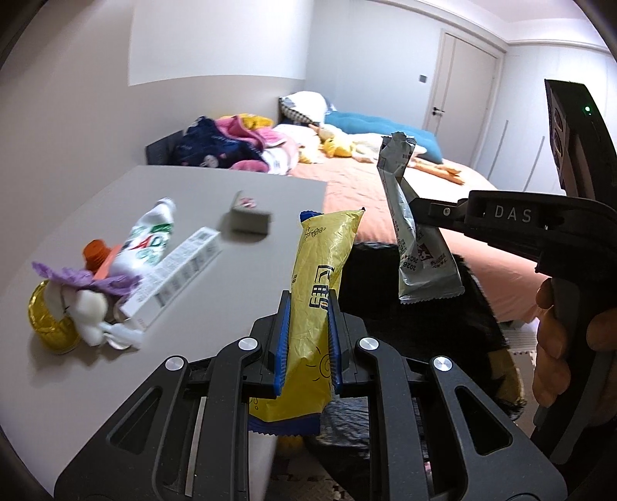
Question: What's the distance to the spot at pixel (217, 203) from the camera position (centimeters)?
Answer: Around 35.4 cm.

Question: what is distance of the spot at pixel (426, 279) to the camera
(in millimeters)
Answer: Approximately 135 mm.

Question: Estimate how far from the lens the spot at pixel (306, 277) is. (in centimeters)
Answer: 11.9 cm, roughly.

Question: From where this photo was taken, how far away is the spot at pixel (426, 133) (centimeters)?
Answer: About 182.2 cm from the camera.

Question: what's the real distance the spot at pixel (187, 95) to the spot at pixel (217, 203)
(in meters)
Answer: It comes to 0.533 m.

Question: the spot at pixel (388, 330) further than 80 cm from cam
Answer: Nope.

